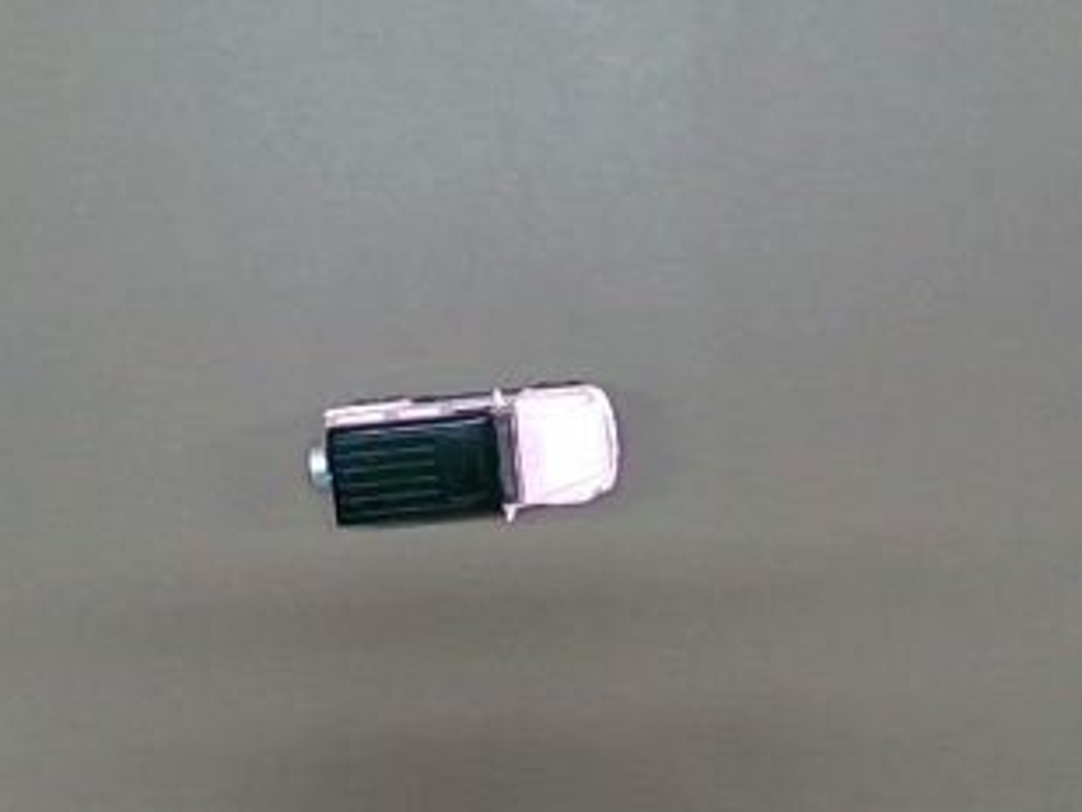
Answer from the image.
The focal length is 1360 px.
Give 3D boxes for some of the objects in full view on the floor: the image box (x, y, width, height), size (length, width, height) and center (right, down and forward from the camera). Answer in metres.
- pink toy car: [308, 382, 312, 143]; [0.127, 0.053, 0.044]; [-0.032, 0.020, 0.592] m

